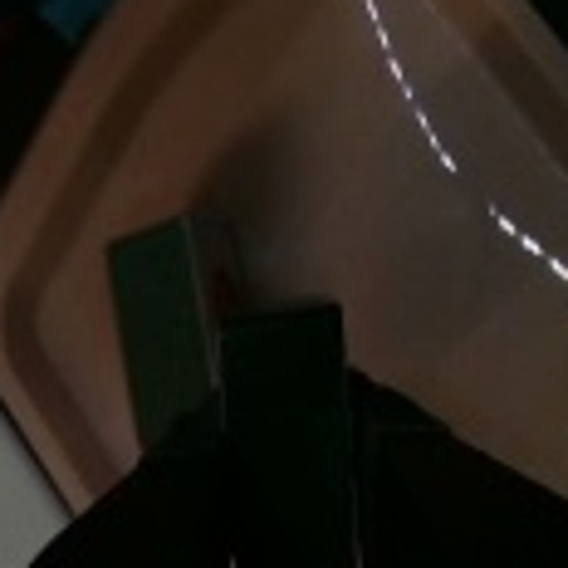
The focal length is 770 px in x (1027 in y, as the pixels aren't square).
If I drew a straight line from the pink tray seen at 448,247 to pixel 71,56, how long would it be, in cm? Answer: About 11.2 cm
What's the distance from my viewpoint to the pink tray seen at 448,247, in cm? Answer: About 19.7 cm
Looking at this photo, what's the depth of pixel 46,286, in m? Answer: About 0.217 m
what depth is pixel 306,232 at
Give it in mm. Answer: About 204 mm
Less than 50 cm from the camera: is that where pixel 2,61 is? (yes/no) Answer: Yes
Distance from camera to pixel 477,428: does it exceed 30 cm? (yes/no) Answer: No
